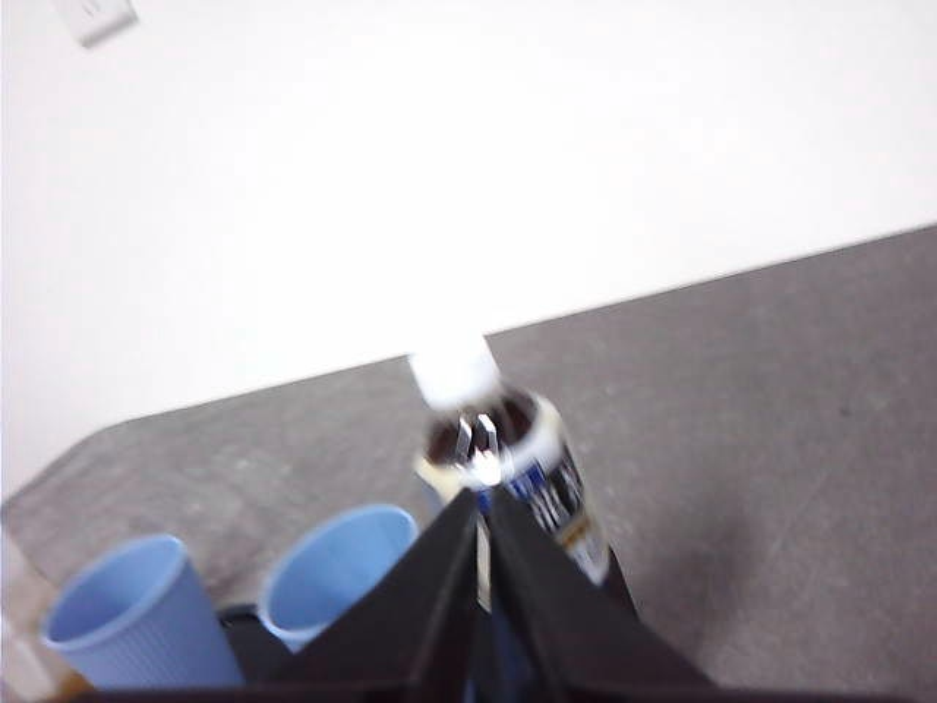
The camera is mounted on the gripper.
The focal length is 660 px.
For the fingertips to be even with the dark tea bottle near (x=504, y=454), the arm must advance 10.8 centimetres.
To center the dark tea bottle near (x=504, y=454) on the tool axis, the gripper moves 0.8 centimetres right and 5.2 centimetres down.
